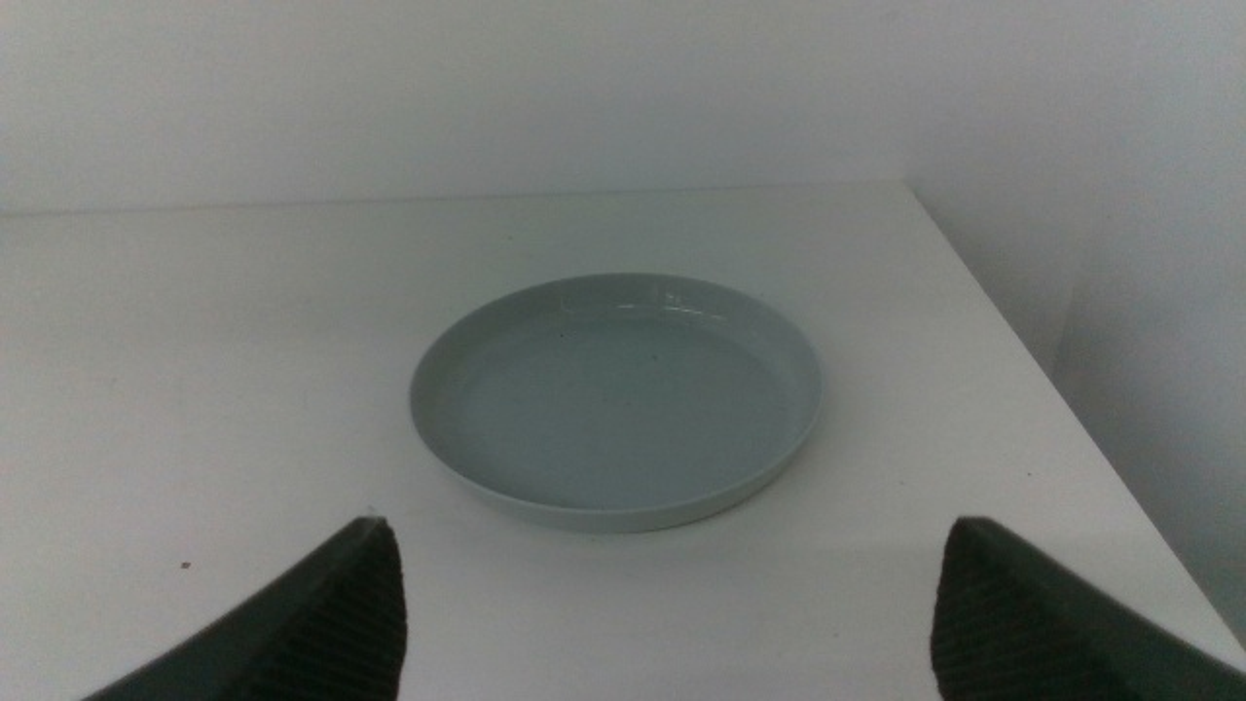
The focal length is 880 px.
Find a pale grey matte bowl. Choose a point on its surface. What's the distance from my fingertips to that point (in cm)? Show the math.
Where the fingertips would meet: pixel (672, 583), depth ≈ 11.9 cm
Pale grey matte bowl: pixel (616, 392), depth ≈ 41.0 cm
Ahead = object depth − fingertip depth = 41.0 − 11.9 = 29.1 cm
Right of the fingertips ≈ -1.0 cm
Down from the fingertips ≈ -1.1 cm
Distance = √(ahead² + right² + down²) = √(29.1² + (-1.0)² + (-1.1)²) = 29.1 cm
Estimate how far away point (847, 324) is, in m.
0.46
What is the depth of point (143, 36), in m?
0.56
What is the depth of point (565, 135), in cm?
60.3
